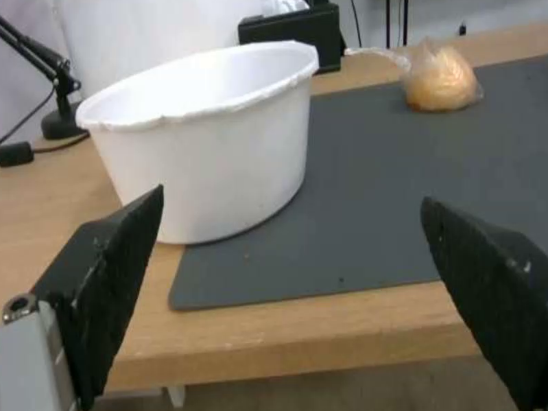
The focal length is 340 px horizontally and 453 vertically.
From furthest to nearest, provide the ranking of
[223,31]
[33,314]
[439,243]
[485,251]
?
1. [223,31]
2. [439,243]
3. [485,251]
4. [33,314]

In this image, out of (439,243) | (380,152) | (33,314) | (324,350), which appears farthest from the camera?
(380,152)

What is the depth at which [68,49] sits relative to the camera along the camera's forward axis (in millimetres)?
784

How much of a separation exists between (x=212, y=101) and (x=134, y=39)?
1.560 ft

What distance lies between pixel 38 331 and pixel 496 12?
144.88 inches

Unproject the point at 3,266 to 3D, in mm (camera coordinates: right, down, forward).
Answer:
(-268, 46, 320)

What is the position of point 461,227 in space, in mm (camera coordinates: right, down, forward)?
(56, 5, 101)

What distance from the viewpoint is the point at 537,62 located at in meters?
0.529

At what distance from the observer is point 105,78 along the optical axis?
822 millimetres

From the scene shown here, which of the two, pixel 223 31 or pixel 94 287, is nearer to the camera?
pixel 94 287

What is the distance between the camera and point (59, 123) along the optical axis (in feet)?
2.064

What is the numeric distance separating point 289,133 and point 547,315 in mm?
223

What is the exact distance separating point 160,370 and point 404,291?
6.69 inches

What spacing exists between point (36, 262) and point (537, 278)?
38.0 cm

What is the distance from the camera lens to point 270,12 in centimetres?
71.5

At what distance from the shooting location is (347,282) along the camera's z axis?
0.235 metres

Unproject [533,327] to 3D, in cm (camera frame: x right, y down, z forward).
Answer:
(6.0, 2.1, 7.7)

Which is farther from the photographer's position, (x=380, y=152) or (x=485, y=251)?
(x=380, y=152)

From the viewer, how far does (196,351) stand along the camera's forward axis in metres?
0.220

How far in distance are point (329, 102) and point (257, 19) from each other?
25.4 cm

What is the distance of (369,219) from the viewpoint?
0.282 m

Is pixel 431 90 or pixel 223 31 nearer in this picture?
pixel 431 90

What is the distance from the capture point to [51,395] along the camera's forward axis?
59 millimetres
